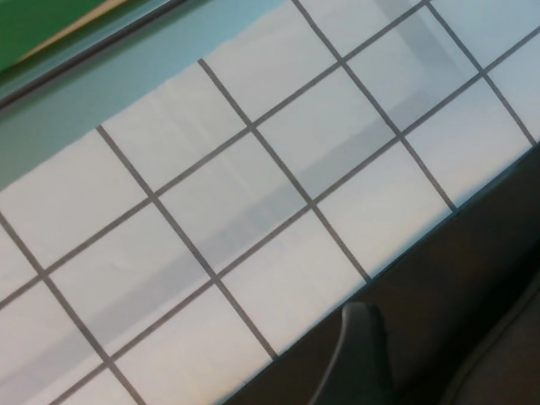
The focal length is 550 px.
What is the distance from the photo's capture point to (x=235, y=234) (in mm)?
212

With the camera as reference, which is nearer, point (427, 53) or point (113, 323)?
point (113, 323)

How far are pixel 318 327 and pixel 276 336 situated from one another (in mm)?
16

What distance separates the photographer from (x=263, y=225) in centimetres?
21.3

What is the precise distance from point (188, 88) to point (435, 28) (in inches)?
4.28

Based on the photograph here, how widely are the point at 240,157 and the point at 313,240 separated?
44 millimetres

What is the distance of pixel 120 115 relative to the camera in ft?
0.70

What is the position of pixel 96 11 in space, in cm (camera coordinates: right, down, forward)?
(-6.5, -7.2, 21.3)

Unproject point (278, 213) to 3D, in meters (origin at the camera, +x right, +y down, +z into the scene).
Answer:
(0.003, 0.004, 0.214)

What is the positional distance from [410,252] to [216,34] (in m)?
0.12

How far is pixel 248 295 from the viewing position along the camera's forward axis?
0.684 feet

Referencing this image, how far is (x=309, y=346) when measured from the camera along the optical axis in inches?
8.11

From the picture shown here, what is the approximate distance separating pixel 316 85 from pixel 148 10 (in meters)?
0.07

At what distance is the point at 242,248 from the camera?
211 millimetres

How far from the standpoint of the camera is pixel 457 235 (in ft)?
0.72

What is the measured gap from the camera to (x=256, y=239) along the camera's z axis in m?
0.21

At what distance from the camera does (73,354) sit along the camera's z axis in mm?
200

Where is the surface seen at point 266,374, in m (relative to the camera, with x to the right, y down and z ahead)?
(-0.001, 0.064, 0.203)
